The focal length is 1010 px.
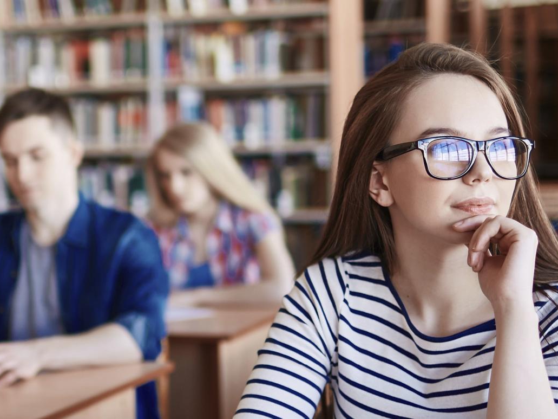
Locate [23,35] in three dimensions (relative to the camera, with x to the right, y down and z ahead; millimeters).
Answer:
(-1425, -976, 5512)

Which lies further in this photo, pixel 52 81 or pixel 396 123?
pixel 52 81

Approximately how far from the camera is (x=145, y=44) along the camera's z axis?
17.0ft

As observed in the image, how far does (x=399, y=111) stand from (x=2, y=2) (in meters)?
4.57

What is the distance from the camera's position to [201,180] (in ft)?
11.6

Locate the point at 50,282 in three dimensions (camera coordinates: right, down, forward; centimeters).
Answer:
(-55, 18, 239)

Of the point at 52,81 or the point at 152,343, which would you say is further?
the point at 52,81

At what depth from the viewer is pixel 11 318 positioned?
2394 mm

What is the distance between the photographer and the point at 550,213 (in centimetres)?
514

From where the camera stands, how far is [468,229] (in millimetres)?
1225

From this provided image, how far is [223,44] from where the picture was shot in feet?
16.6

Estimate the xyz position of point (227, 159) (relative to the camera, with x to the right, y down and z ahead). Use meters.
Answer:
(-0.18, -0.18, 3.60)

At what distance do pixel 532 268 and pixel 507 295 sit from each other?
41 millimetres

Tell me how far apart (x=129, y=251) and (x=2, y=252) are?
1.12 feet

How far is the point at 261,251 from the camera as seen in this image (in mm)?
3542

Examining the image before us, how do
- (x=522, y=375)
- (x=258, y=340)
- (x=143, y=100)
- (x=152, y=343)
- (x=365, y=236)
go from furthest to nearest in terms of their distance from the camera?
(x=143, y=100)
(x=258, y=340)
(x=152, y=343)
(x=365, y=236)
(x=522, y=375)

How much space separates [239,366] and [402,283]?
1608 millimetres

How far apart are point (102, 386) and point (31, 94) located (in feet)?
2.68

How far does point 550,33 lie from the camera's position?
28.2 feet

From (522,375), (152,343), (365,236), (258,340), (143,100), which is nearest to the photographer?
(522,375)

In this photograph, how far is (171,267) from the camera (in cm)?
360

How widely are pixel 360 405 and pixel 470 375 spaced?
0.14m

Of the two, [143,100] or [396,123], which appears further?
[143,100]
